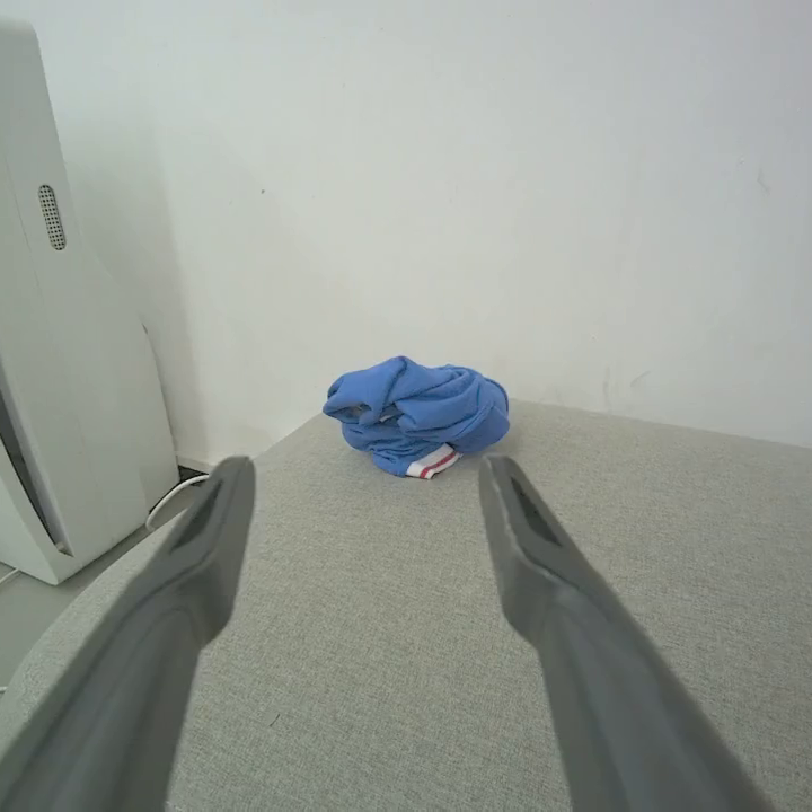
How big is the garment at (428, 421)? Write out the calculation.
Actual span ~ 14.4 cm
Opposite edges: (325, 403), (503, 434)
Span in pixels = sqrt((503 - 325)**2 + (434 - 403)**2) = 181 px
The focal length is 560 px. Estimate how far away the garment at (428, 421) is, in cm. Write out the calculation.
Depth = focal length * actual span / span in pixels = 560 * 14.4 / 181 = 44.6 cm
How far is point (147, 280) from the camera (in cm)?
101.9
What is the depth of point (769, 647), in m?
0.272
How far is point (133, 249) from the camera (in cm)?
100.3
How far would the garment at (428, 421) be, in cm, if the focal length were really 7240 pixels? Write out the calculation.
Depth = focal length * actual span / span in pixels = 7240 * 14.4 / 181 = 576.0 cm
